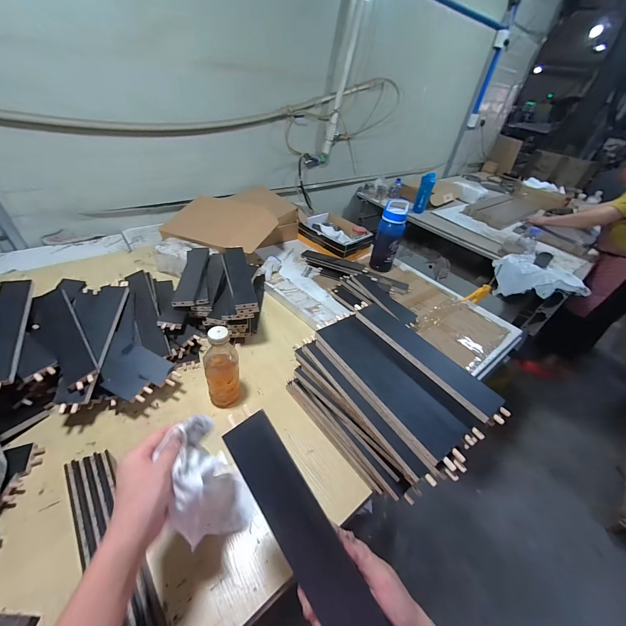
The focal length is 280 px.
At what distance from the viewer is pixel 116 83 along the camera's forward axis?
1.05 meters

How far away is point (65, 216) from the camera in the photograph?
109.1cm

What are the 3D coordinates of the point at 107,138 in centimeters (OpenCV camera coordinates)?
(-82.2, -69.7, 111.0)

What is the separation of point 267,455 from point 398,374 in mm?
263

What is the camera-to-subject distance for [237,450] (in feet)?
1.04

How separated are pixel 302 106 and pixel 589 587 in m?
2.62

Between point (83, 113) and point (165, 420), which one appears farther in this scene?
point (83, 113)

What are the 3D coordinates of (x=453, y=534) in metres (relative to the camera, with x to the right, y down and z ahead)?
(0.643, 1.009, 1.269)

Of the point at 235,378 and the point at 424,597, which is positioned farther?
the point at 424,597

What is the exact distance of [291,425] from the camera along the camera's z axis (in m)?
0.64

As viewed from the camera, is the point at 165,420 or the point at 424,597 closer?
the point at 165,420

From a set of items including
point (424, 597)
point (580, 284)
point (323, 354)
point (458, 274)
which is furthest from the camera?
point (458, 274)

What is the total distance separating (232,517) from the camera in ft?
1.58

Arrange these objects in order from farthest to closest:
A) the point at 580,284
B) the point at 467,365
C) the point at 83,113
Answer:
the point at 580,284 → the point at 83,113 → the point at 467,365

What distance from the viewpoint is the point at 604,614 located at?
1170 millimetres

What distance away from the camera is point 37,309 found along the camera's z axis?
642mm

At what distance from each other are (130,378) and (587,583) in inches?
80.36

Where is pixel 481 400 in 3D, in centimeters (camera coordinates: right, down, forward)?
(26.7, 13.8, 43.9)

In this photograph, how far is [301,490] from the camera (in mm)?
311

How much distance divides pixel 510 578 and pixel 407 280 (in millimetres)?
1402

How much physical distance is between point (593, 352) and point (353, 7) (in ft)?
8.31

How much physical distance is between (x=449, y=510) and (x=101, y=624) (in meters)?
1.49

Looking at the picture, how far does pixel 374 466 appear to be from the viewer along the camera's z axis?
0.49 m
